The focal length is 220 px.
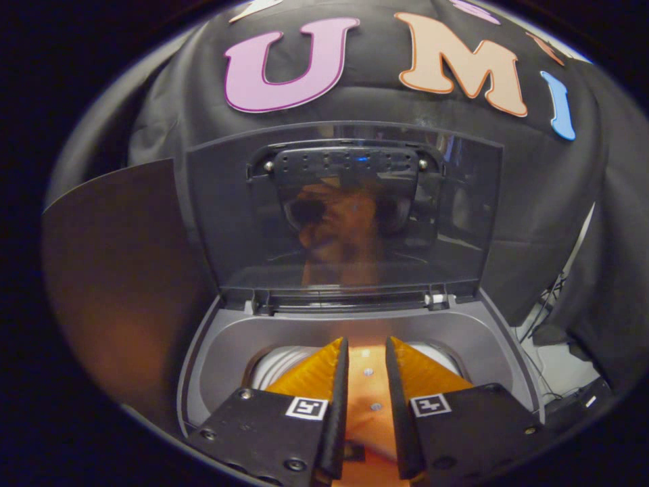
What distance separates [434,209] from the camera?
201mm

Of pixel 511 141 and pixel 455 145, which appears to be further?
pixel 511 141

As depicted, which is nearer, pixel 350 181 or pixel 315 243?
pixel 350 181

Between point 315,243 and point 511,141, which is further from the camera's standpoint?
point 511,141

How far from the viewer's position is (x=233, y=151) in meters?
0.189

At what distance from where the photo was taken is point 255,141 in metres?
0.184

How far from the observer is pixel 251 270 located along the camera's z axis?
258 millimetres

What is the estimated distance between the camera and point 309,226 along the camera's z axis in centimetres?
22.4

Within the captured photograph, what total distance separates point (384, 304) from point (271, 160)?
234mm

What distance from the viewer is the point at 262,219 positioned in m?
0.223

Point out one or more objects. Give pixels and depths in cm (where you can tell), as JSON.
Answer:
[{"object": "orange garment", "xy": [368, 412]}, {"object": "brown panel", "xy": [115, 270]}, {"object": "grey top-loading washing machine", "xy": [230, 338], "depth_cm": 24.1}]

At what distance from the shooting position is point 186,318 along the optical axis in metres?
0.215

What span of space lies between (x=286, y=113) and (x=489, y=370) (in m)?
0.541

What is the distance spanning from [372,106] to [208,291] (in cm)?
42.8

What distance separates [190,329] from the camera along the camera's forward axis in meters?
0.215

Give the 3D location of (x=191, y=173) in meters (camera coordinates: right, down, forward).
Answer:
(-0.150, -0.086, 0.199)

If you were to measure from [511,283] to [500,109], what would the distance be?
0.569 m

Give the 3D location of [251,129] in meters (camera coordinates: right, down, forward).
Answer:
(-0.154, -0.251, 0.363)
